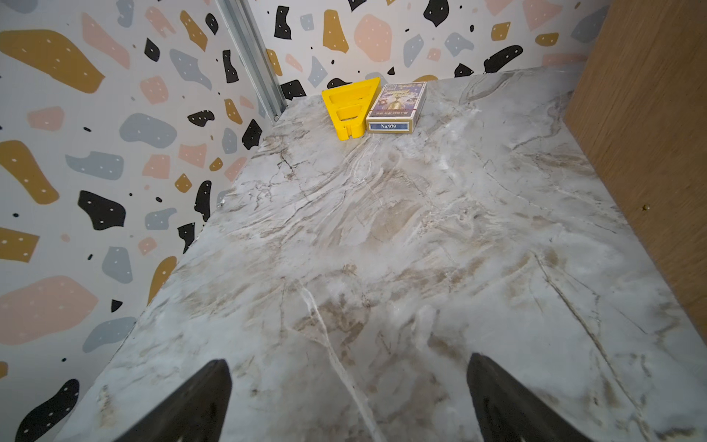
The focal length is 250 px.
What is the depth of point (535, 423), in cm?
6.1
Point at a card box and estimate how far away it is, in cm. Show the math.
Position in the image: (397, 107)
Opposite edges: (371, 107), (421, 108)
Size in pixels = sqrt((421 - 371)**2 + (108 - 107)**2) = 50 px
Real size ~ 6.4 cm
Depth = focal length * real size / size in pixels = 250 * 6.4 / 50 = 32.0 cm
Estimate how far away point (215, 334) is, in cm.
20.1
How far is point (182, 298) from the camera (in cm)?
23.2
